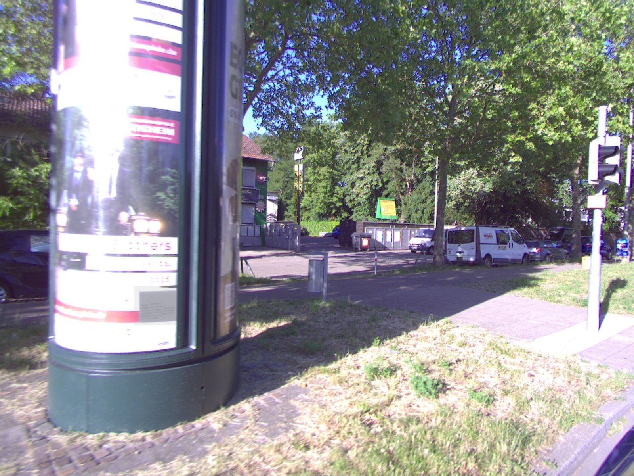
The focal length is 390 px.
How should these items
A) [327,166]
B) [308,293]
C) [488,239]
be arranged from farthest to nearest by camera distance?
[327,166] → [488,239] → [308,293]

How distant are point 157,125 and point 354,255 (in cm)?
2329

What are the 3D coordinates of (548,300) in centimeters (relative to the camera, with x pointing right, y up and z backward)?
(515, -132, -864)

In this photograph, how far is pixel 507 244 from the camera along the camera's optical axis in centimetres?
1845

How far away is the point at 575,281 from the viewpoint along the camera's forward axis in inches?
437

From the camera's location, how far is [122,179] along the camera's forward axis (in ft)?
9.28

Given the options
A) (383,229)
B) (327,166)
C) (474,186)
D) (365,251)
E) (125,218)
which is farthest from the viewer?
(327,166)

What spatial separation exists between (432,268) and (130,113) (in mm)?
13529

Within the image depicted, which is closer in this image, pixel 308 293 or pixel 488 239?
pixel 308 293

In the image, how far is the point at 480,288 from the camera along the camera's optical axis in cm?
1005

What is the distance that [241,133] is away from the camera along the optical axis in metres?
3.76

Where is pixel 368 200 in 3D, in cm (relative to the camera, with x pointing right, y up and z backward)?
(635, 441, -4816)

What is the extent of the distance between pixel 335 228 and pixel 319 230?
11.5 meters

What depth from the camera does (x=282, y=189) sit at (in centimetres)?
6562

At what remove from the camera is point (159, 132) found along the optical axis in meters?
2.88

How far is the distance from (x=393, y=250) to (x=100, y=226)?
96.2 ft

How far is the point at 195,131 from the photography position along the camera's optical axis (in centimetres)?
297

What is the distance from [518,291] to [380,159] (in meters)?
40.3

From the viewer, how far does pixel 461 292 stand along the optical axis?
360 inches

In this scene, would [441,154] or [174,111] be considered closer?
[174,111]

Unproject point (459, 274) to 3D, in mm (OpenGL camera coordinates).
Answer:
(4810, -1174, -13145)

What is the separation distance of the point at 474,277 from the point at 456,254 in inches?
243

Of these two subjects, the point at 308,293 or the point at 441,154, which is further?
the point at 441,154
